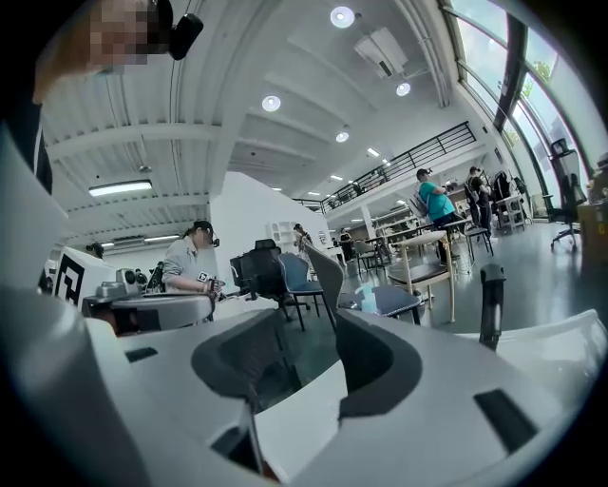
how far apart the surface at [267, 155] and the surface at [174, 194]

440.5 cm

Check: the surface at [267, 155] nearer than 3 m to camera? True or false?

false

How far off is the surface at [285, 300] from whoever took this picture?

197.7 cm

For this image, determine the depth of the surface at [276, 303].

87.0 cm

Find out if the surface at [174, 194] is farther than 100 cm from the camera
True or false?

true

